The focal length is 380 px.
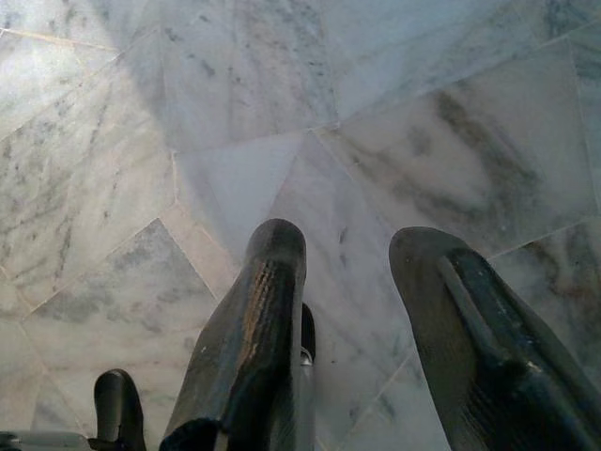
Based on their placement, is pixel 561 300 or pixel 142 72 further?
pixel 142 72

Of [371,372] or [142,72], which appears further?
[142,72]

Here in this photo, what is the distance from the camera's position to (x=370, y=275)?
664mm

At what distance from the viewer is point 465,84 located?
0.691 m

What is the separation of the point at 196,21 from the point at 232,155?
283 mm

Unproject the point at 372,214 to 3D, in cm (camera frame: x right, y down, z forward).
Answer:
(13.0, -1.6, 67.6)

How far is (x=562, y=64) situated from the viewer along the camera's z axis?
687mm

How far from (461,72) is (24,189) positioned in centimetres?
85.0

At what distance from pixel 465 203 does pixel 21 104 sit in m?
0.868

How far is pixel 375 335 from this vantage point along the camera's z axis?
0.649 meters

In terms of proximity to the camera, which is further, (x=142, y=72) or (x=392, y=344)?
(x=142, y=72)

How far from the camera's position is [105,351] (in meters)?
0.668

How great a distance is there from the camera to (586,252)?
2.147 ft

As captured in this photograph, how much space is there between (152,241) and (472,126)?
0.621 metres

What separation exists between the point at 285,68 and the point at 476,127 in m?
0.369

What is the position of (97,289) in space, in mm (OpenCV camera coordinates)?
(-366, 119, 683)

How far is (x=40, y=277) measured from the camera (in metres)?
0.693

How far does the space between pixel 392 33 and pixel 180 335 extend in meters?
0.677

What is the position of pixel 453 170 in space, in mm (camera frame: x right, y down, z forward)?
(278, -96, 682)

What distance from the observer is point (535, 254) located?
66.0 cm

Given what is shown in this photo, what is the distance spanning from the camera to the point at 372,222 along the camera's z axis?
2.214 feet
